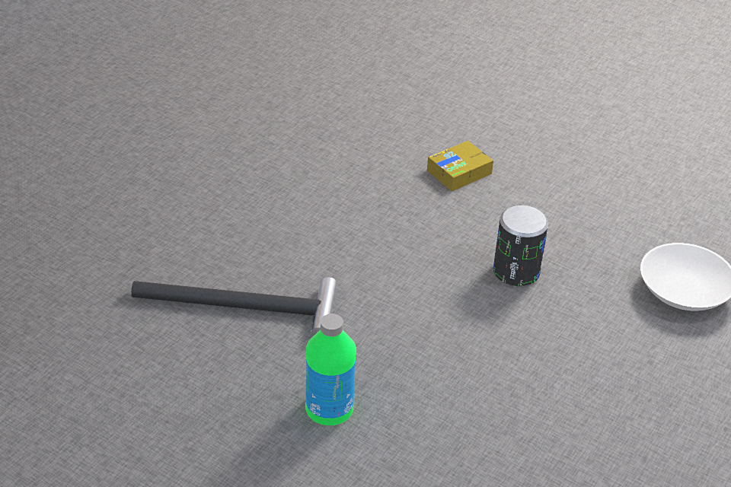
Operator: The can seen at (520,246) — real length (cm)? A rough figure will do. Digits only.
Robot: 13
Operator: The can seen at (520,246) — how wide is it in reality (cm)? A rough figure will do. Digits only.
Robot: 7
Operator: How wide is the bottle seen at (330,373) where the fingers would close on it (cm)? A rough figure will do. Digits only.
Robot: 6
